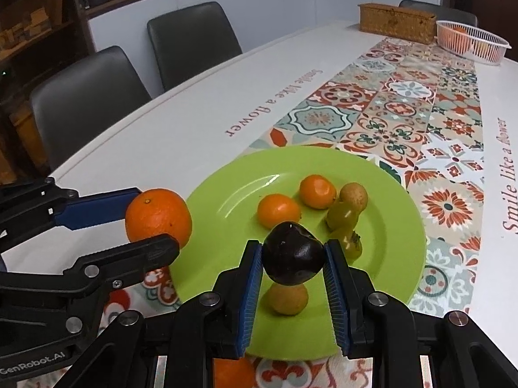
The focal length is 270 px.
Query: Once the picture is given a quarter turn to the right, is the orange fruit @ (x=156, y=211) positioned higher or lower than the dark fruit @ (x=292, y=255)?
Result: higher
Query: Which side of the orange fruit @ (x=156, y=211) is the midpoint between the orange fruit @ (x=156, y=211) and the dark fruit @ (x=292, y=255), right or left?
Result: right
